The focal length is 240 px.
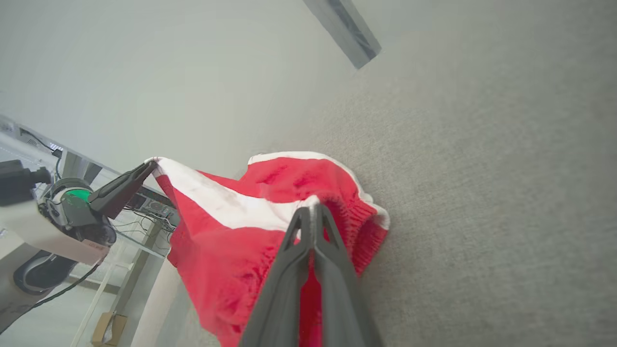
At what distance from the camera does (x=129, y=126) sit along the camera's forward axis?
753 millimetres

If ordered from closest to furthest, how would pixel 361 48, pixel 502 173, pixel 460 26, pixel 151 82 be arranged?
pixel 502 173 → pixel 460 26 → pixel 361 48 → pixel 151 82

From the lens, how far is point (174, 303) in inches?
13.78

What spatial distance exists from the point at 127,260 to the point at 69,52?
2.49 meters

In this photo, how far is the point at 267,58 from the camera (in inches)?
21.97

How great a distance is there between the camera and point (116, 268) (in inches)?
92.11

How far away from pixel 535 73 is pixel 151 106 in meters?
0.83

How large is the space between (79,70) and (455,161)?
0.89 metres

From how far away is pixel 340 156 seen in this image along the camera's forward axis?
224mm

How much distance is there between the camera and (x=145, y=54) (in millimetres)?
565

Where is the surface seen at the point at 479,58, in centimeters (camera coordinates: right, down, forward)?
(12.2, -9.7, 16.5)

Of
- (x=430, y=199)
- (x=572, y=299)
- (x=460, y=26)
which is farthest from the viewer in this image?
(x=460, y=26)

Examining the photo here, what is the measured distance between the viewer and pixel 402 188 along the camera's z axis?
15.6cm

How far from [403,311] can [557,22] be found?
0.20 m

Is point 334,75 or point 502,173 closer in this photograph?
point 502,173

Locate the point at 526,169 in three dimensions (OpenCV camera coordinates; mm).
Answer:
(104, -12, 111)

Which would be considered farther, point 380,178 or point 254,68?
point 254,68

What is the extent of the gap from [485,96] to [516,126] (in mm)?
34

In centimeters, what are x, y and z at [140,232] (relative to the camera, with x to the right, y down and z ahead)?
(-155.3, 36.2, 217.5)

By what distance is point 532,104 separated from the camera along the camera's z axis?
123mm

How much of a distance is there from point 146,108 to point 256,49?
0.39 m

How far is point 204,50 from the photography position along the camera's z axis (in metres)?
0.55

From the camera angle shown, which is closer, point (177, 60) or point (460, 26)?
point (460, 26)
